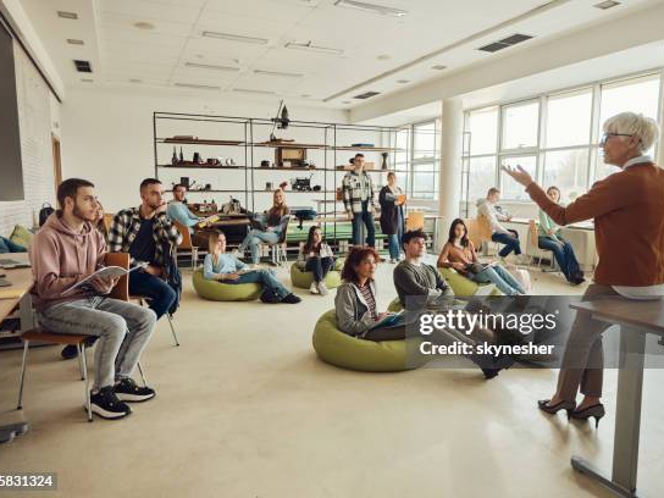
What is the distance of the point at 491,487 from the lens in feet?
6.82

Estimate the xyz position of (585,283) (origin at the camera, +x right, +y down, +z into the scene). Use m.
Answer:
(3.39, 0.47, 6.56)

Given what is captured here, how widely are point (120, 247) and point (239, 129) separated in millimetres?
8912

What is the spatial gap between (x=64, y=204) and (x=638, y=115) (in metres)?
2.98

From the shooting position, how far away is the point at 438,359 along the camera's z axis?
11.4 ft

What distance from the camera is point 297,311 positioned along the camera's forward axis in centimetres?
512

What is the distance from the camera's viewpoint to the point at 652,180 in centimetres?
214

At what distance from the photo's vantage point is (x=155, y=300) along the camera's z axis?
3665 mm

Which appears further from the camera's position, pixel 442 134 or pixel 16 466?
pixel 442 134

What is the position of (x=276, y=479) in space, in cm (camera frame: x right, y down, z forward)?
(-24, 100, 215)

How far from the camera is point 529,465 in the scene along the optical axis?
2249 mm

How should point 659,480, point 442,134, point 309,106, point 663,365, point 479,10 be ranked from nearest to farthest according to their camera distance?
point 659,480 < point 663,365 < point 479,10 < point 442,134 < point 309,106

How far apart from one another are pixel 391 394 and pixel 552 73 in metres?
6.21

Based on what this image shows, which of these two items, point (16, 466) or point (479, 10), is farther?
point (479, 10)

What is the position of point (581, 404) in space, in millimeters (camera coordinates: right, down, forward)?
(1352, 843, 2653)

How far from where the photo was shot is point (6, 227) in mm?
5227

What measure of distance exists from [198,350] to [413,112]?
8.61m

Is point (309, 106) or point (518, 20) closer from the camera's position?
point (518, 20)

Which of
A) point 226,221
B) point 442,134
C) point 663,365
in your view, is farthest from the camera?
point 442,134

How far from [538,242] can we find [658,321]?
216 inches

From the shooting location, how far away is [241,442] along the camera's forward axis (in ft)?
8.09

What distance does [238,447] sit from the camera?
2416 mm

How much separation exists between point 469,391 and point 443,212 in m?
6.83
